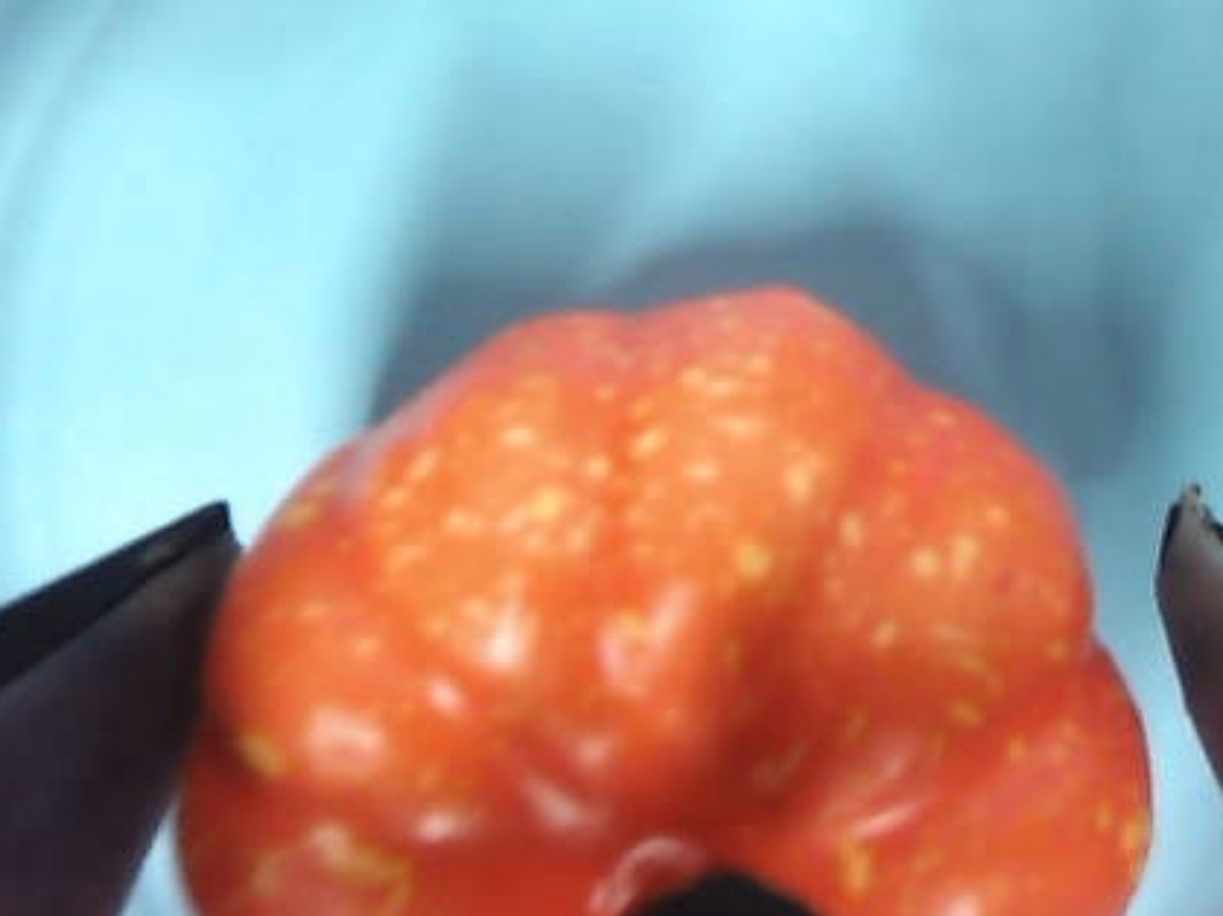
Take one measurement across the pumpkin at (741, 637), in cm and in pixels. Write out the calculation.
Real size ≈ 6.8 cm
Endpoints: (217, 637), (1096, 637)
Size in pixels = 1096 − 217 = 879 px
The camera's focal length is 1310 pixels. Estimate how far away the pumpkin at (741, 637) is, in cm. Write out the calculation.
Depth = focal length × real size ÷ size in pixels = 1310 × 6.8 ÷ 879 = 10.1 cm
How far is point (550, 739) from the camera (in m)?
0.093
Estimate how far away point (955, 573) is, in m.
0.096
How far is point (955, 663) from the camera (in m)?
0.094
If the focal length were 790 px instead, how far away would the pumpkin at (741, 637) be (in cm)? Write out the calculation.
Depth = focal length × real size ÷ size in pixels = 790 × 6.8 ÷ 879 = 6.1 cm
